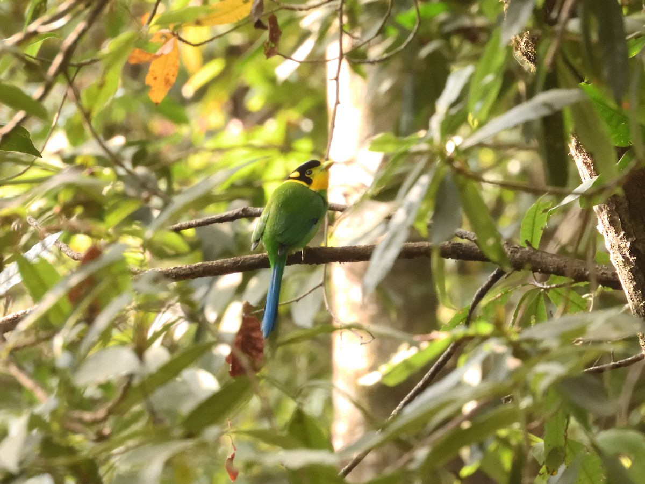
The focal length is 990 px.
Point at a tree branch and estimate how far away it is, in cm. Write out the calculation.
Position in the image: (409, 251)
Endpoints: (148, 270), (612, 267)
Apparent size = √((612 - 148)² + (270 - 267)²) = 464 px
Real size ≈ 69.6 cm
Distance from the camera = focal length × real size / apparent size = 990 × 69.6 / 464 = 148.5 cm
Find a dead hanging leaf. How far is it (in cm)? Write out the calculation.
Position in the image: (87, 286)
Endpoints: (87, 322), (90, 246)
Apparent size = √((90 - 87)² + (322 - 246)²) = 76 px
Real size ≈ 8.9 cm
Distance from the camera = focal length × real size / apparent size = 990 × 8.9 / 76 = 115.9 cm
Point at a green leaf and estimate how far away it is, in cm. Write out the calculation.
Position in the image: (526, 113)
Endpoints: (459, 146), (579, 89)
Apparent size = √((579 - 459)² + (146 - 89)²) = 133 px
Real size ≈ 14.1 cm
Distance from the camera = focal length × real size / apparent size = 990 × 14.1 / 133 = 105.0 cm
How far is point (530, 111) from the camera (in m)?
1.050
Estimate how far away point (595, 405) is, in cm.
99.0
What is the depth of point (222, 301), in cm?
195.8
